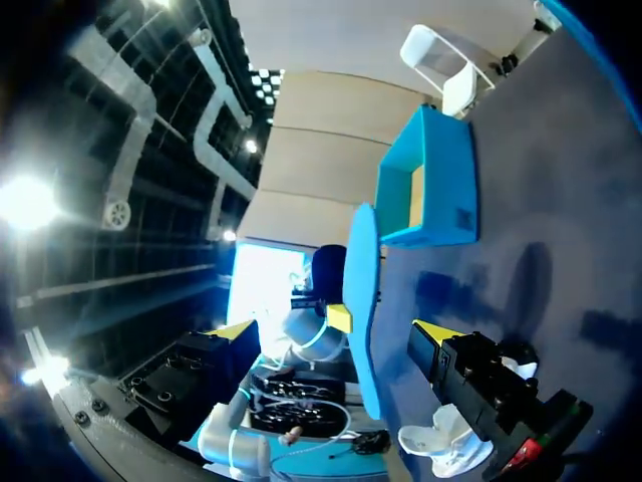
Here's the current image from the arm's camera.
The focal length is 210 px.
Prompt: Tell me how far into the scene pixel (278,118) sits, measured from the camera. In feet, please. Round it.
Response: Around 7ft.

Prompt: Which is closest to the camera between pixel (278,161) and pixel (332,302)?
Response: Pixel (332,302).

Prompt: Pixel (275,73) — depth, in feet? Round it.
Response: Around 11ft.

Prompt: What's the distance from my viewpoint to pixel (356,198), in feet? Round it.
Response: Around 8ft.

Prompt: How far off is pixel (220,136) from whoever took this picture, in feet? Round it.
Response: Around 14ft.

